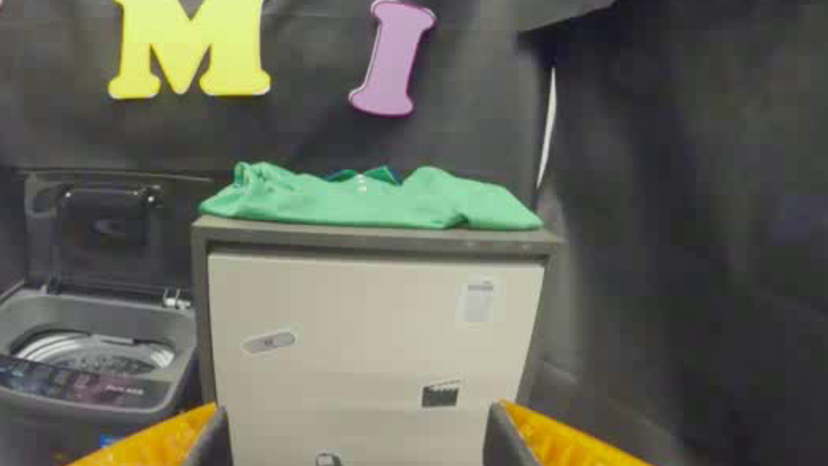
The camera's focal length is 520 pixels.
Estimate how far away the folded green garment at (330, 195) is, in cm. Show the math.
Real size ≈ 37.3 cm
Edge pixels: (218, 192), (521, 201)
Size in pixels = √((521 - 218)² + (201 - 192)²) = 303 px
Distance = focal length · real size / size in pixels = 520 · 37.3 / 303 = 64.0 cm
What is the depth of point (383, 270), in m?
0.531
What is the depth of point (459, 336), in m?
0.561
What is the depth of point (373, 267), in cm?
53.0
